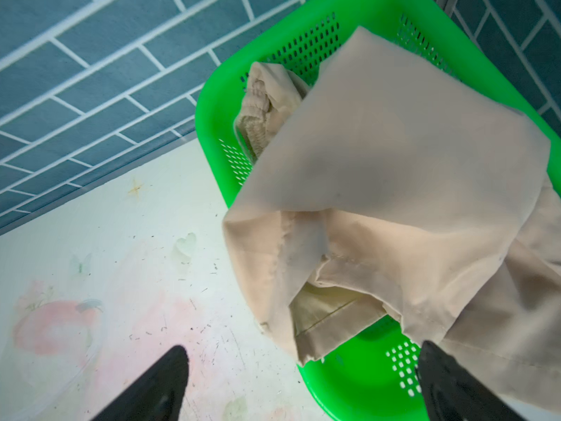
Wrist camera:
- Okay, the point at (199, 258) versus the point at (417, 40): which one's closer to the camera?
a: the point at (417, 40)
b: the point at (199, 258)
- a
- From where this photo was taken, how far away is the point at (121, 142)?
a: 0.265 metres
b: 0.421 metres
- b
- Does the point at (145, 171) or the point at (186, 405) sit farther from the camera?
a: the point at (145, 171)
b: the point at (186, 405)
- a
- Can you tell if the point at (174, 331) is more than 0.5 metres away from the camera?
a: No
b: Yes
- a
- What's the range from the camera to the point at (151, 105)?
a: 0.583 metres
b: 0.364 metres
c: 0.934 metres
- b
